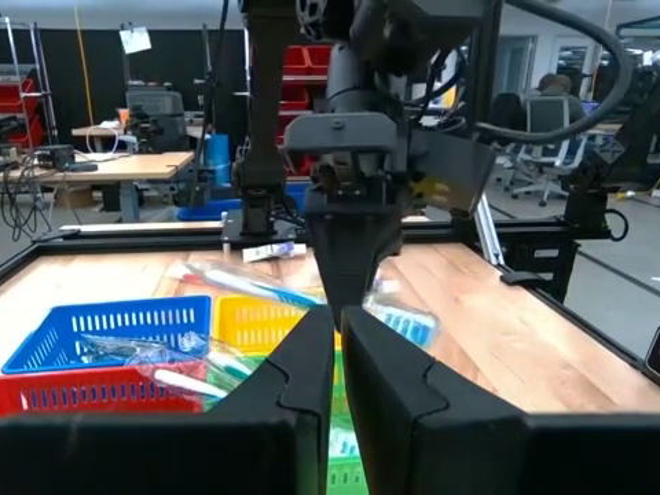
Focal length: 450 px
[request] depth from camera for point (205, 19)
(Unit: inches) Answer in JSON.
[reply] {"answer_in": 133.5}
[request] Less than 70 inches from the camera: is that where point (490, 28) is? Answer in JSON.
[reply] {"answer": true}
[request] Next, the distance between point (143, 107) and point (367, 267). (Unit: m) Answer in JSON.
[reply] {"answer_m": 2.891}
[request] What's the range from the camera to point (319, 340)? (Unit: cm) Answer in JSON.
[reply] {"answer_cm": 8.4}
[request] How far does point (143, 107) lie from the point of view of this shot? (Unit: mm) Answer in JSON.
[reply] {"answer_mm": 2736}
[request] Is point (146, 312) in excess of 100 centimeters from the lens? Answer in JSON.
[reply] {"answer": false}
